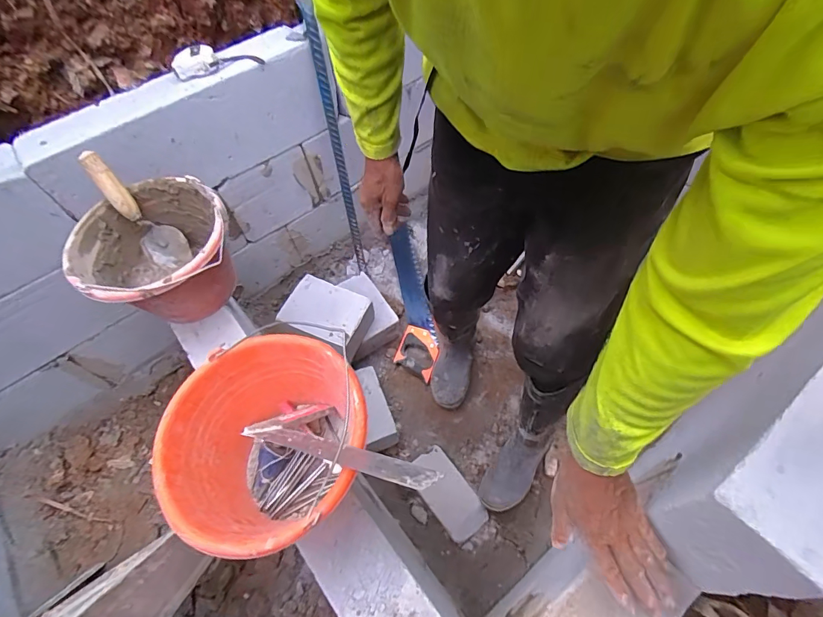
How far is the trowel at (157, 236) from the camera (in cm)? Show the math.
Edge pixels: (90, 150), (177, 269)
Actual size ≈ 25.4 cm
Size in pixels = √((177 - 90)² + (269 - 150)²) = 147 px
Focal length ≈ 410 px
Depth = focal length · actual size / size in pixels = 410 · 25.4 / 147 = 70.8 cm
